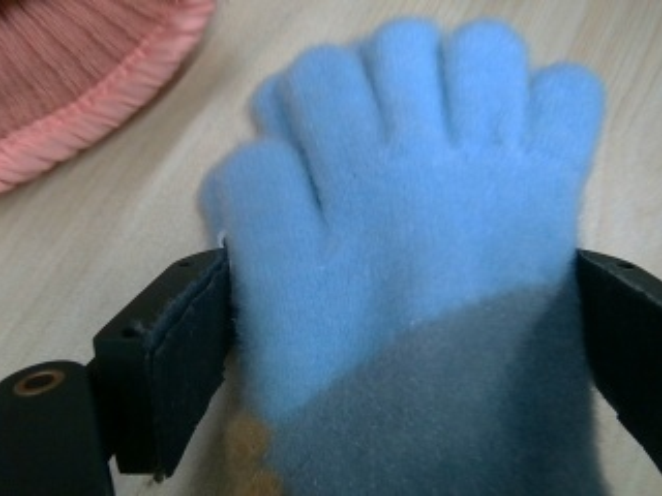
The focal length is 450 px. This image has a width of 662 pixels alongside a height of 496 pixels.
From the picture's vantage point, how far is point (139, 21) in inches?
4.14

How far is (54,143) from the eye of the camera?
0.344 ft

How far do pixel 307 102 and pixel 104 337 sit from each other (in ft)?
0.195

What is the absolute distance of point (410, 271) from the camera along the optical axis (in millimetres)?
81

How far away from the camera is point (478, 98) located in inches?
3.61

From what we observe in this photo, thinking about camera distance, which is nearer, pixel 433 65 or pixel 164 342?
pixel 164 342

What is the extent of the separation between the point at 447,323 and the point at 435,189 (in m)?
0.026

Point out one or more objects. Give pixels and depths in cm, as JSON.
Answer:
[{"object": "blue glove", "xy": [406, 238], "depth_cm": 8.3}]

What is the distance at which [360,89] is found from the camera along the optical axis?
94mm

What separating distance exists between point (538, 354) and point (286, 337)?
4.6 cm

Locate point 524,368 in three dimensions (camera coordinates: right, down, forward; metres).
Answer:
(0.034, 0.022, 0.078)

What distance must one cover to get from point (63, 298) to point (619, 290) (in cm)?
11.8

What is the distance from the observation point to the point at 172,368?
2.66 inches

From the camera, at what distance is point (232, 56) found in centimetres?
12.4

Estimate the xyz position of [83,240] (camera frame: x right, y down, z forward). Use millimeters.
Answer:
(-59, -2, 111)

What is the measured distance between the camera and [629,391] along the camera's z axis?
7.3 centimetres

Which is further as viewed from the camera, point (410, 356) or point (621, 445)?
point (621, 445)

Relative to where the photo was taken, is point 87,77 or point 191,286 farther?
point 87,77
